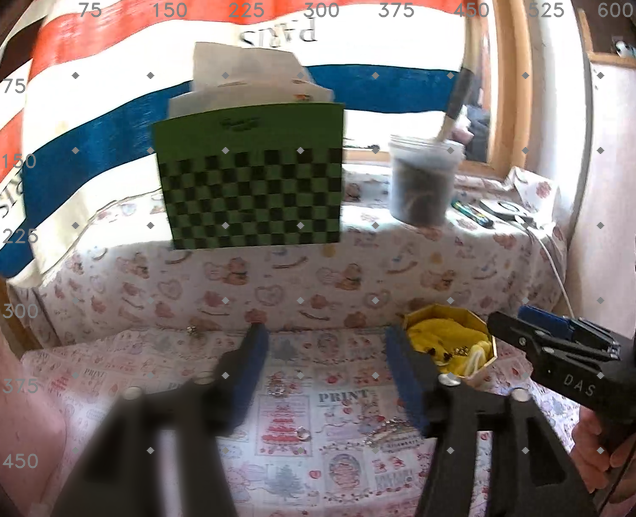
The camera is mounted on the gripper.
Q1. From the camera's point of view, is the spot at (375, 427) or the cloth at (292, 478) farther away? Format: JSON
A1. {"estimate": "spot at (375, 427)"}

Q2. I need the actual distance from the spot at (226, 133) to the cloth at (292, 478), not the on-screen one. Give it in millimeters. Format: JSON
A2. {"estimate_mm": 302}

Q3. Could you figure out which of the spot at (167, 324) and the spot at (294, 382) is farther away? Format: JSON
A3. {"estimate": "spot at (167, 324)"}

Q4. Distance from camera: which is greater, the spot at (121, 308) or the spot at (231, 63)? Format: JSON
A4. {"estimate": "spot at (121, 308)"}

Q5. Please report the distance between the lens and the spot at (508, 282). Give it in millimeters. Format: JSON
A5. {"estimate_mm": 325}

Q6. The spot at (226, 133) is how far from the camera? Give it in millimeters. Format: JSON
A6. {"estimate_mm": 188}

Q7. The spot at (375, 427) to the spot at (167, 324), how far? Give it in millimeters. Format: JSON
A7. {"estimate_mm": 302}

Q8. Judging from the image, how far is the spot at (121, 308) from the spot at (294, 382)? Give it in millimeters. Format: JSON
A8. {"estimate_mm": 279}

